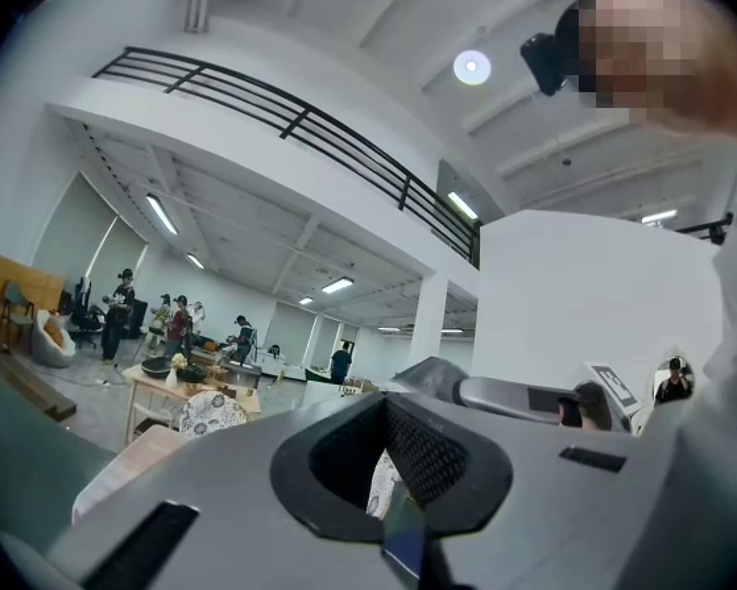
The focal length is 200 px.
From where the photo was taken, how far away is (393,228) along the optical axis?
177.9cm

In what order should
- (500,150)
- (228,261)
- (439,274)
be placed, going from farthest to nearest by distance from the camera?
(228,261)
(500,150)
(439,274)

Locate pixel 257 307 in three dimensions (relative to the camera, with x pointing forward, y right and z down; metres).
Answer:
(5.178, -3.086, 0.343)

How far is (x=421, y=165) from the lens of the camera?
258.8cm

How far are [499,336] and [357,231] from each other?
1.958 meters

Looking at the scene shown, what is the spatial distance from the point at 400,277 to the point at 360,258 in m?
0.668

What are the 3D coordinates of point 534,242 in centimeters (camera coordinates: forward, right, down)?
(200.2, 207.9, -66.7)

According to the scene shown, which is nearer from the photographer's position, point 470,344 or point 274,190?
point 274,190

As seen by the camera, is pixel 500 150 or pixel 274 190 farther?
pixel 500 150

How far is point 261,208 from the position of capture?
1.979 m

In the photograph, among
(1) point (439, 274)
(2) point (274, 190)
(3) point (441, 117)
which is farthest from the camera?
(3) point (441, 117)

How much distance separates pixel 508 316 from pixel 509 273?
1.887 feet

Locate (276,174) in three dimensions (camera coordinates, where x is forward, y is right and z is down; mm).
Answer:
(1261, -678, -877)

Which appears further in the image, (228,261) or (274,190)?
(228,261)

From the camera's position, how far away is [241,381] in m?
2.882

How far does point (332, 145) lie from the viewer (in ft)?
5.533

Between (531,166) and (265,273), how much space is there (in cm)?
622.1

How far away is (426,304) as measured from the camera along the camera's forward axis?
2.016 m

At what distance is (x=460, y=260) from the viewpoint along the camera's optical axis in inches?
90.33

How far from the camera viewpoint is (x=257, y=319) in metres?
5.140

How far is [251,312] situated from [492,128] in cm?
706.7

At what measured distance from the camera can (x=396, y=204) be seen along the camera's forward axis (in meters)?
2.084

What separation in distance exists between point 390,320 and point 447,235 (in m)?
3.019
